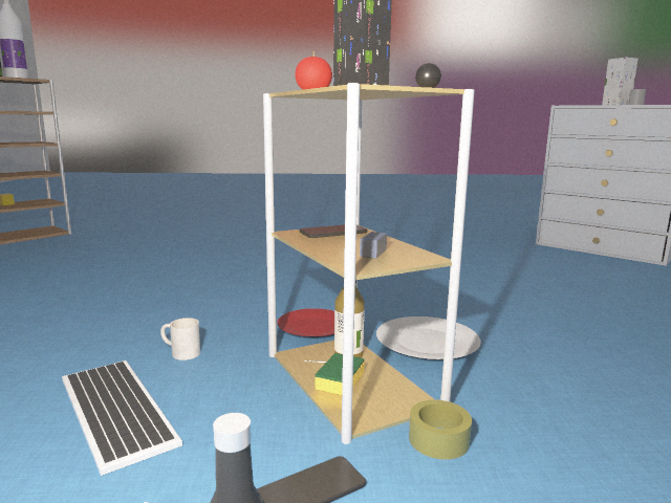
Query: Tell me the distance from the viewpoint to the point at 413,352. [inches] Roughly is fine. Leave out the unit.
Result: 47
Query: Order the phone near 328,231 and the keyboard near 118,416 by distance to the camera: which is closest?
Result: keyboard
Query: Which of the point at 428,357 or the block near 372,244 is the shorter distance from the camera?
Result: block near 372,244
